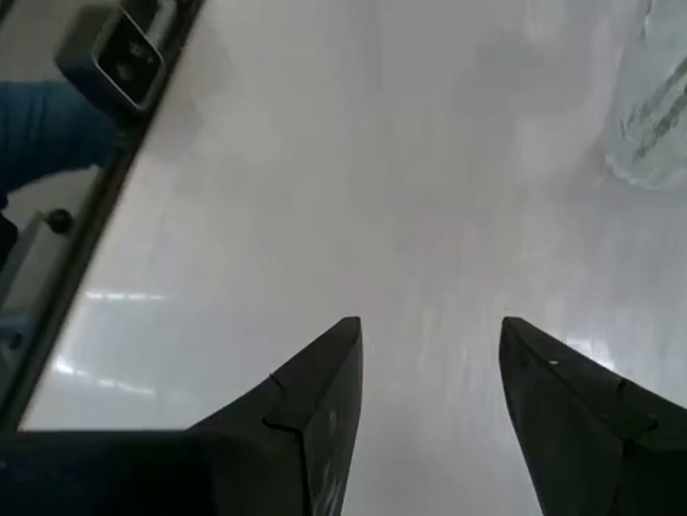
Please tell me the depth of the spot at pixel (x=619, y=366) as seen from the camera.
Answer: The camera is 0.194 meters from the spot at pixel (x=619, y=366).
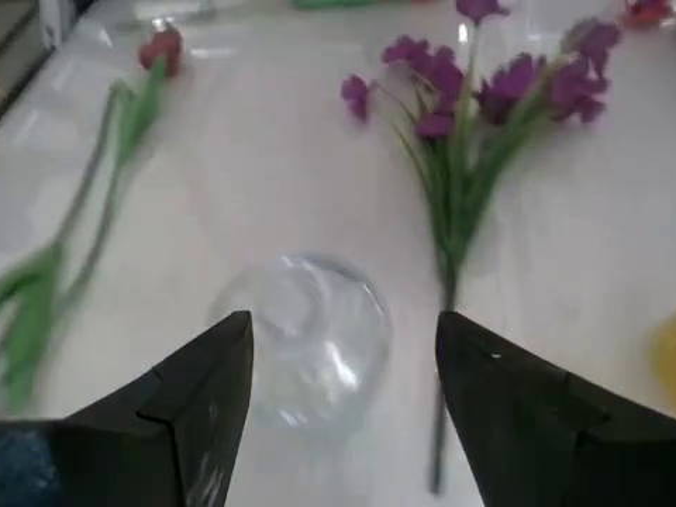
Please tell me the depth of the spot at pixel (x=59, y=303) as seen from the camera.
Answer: The camera is 0.269 meters from the spot at pixel (x=59, y=303).
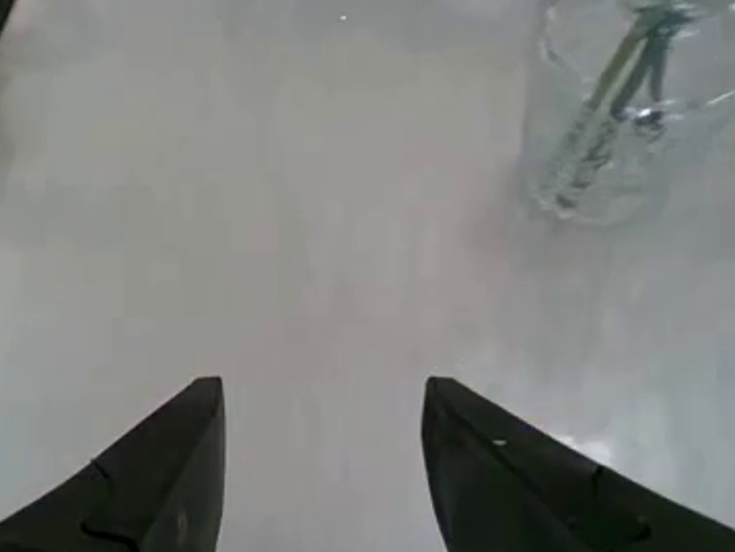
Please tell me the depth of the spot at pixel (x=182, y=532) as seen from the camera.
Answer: The camera is 0.072 meters from the spot at pixel (x=182, y=532).
